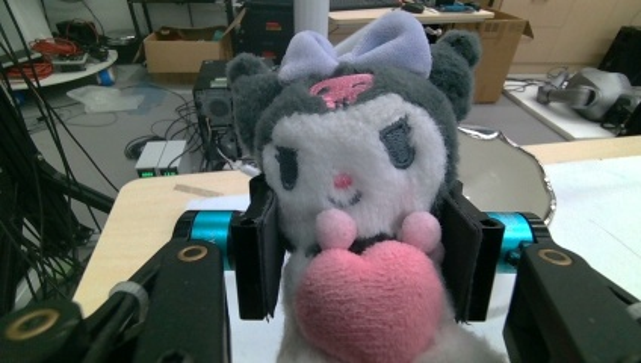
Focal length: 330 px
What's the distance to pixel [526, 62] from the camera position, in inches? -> ~108.9 in
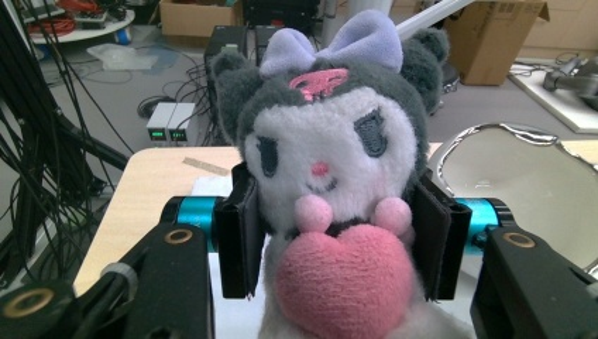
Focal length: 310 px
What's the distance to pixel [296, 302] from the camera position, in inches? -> ~2.5 in
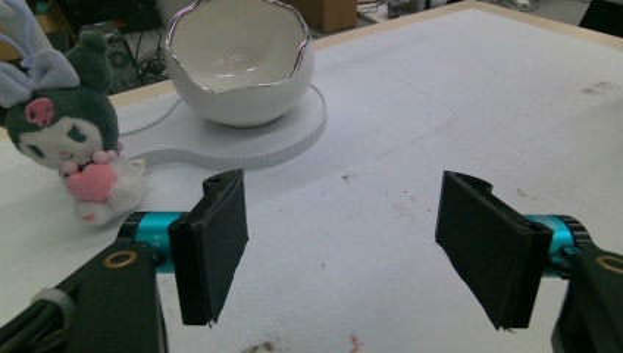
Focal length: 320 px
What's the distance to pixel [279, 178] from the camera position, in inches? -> ~11.0 in
